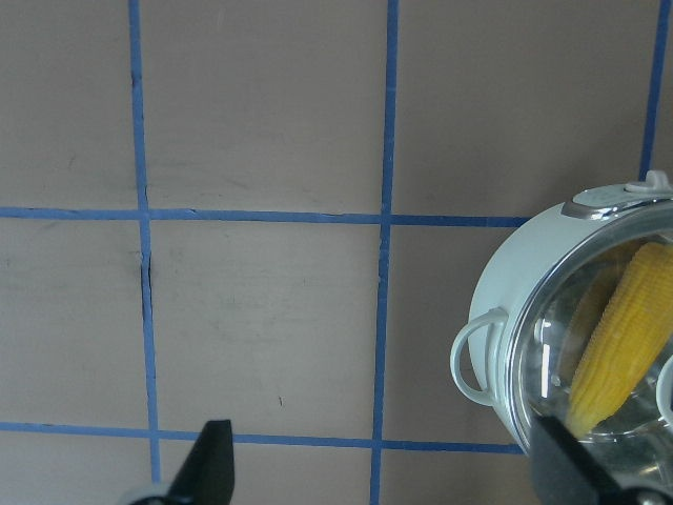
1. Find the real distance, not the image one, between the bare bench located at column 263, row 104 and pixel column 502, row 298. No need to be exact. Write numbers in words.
Two hundred seventy-six millimetres
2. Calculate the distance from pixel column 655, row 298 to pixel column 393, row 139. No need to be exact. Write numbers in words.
Two hundred fifty-five millimetres
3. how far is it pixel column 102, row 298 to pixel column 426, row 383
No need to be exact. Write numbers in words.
Three hundred forty-three millimetres
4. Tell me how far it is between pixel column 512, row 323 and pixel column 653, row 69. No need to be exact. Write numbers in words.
Two hundred eighty-three millimetres
